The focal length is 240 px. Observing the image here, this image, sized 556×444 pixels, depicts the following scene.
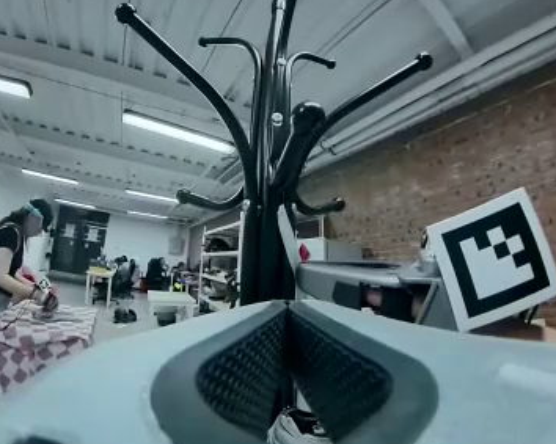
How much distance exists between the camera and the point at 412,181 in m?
1.94

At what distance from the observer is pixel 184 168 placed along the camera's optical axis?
391.3cm

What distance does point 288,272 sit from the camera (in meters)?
0.23

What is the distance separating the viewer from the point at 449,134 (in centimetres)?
164.9

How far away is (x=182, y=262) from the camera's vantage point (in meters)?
5.74

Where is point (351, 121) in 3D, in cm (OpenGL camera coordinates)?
(84.7, 115.0, -249.9)

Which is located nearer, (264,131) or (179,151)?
(264,131)

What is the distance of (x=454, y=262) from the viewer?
114 millimetres

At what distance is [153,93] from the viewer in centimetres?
189.2

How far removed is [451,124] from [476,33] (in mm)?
801

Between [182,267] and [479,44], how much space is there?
636.0 cm

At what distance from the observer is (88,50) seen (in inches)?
57.84

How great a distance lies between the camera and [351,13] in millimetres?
1224

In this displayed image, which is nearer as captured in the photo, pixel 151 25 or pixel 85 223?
pixel 151 25

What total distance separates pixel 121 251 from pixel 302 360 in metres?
6.15

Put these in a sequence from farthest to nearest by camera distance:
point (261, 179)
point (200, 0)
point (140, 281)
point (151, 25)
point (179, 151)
point (140, 281) → point (179, 151) → point (151, 25) → point (200, 0) → point (261, 179)

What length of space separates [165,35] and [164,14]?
197 mm

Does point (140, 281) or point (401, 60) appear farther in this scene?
point (140, 281)

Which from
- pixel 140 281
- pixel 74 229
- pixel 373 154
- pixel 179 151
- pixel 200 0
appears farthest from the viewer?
pixel 140 281

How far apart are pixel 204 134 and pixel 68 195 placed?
4.35m

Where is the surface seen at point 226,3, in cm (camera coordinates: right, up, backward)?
(-37.0, 147.4, -120.0)

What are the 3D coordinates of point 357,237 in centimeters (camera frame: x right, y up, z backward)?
(82.5, -17.6, -241.7)

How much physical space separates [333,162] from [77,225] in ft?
18.84
